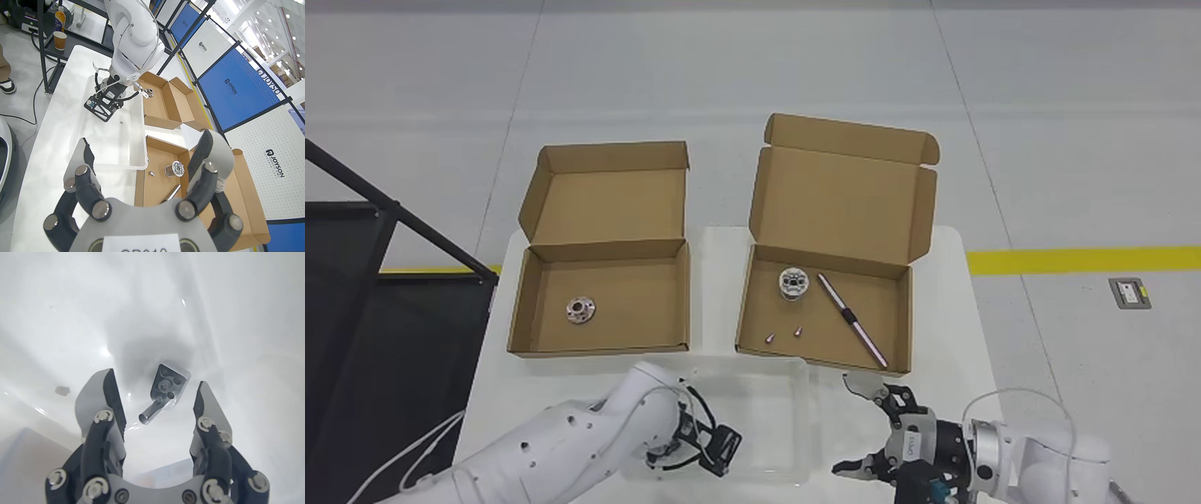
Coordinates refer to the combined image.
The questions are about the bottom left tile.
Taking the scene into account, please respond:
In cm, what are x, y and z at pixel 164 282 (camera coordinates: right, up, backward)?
(0.7, 5.5, -9.4)

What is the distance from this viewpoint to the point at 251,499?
62 millimetres

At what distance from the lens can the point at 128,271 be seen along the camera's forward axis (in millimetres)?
89

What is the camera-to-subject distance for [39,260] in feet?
0.265

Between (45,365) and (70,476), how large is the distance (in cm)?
8.4

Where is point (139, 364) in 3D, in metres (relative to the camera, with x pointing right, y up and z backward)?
(-0.010, 0.010, -0.125)

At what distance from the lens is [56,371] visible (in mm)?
121

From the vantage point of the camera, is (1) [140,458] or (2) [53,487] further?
(1) [140,458]

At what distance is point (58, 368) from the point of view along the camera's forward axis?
0.119m

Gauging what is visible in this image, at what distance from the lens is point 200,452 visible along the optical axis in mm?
84

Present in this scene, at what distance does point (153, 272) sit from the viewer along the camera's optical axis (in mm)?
91

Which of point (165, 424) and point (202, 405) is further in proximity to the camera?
point (165, 424)

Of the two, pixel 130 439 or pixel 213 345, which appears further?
pixel 130 439

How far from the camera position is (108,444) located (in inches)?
3.14

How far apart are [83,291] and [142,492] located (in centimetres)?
10.6

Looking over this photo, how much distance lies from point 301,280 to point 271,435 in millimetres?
179

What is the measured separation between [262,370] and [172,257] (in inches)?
4.54
